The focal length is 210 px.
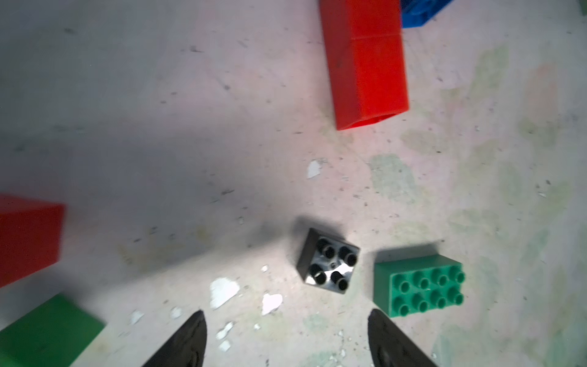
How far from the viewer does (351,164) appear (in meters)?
0.15

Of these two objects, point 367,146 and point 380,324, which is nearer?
point 380,324

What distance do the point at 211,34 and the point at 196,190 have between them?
0.287ft

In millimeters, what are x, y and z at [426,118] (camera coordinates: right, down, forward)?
(107, -56, 158)

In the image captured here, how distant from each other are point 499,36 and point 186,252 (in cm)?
28.0

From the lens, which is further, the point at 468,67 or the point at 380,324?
the point at 468,67

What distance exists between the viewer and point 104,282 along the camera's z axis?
124mm

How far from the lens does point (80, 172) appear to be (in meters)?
0.12

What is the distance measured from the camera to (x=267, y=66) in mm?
130

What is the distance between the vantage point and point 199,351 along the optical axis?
8.3 cm

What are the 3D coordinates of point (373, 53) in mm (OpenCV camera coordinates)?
(47, -72, 111)

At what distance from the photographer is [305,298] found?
152mm

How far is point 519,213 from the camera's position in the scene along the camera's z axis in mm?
189

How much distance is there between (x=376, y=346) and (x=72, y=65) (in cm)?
19.6

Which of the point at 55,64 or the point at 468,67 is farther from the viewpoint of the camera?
the point at 468,67

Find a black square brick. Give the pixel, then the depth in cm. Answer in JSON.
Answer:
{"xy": [328, 261], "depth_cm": 13.2}

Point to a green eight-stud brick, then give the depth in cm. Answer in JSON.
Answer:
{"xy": [419, 286], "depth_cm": 14.6}

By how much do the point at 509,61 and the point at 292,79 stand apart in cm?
18.4

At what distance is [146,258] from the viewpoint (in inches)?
5.00
